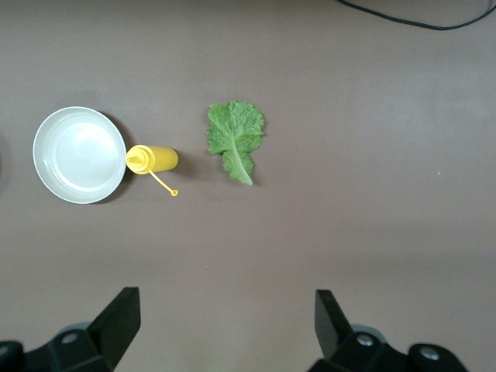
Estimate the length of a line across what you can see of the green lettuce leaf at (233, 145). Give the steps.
Real size ≈ 15.4 cm
Opposite edges: (231, 178), (237, 100)
Size in the image = √((237 − 231)² + (178 − 100)²) = 78 px
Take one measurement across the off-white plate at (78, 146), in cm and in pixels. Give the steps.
Real size ≈ 19.8 cm
Opposite edges: (79, 107), (79, 203)
Size in the image = 203 − 107 = 96 px
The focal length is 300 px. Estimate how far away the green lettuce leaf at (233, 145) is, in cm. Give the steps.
Depth = focal length × real size / size in the image = 300 × 15.4 / 78 = 59.2 cm
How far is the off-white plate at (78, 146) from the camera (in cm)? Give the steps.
Depth = focal length × real size / size in the image = 300 × 19.8 / 96 = 61.9 cm
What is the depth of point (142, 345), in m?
0.679
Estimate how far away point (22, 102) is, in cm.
63.2
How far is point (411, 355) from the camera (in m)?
0.097
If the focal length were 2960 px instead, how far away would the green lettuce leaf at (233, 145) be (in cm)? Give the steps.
Depth = focal length × real size / size in the image = 2960 × 15.4 / 78 = 584.4 cm
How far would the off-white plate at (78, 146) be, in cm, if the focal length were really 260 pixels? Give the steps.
Depth = focal length × real size / size in the image = 260 × 19.8 / 96 = 53.6 cm
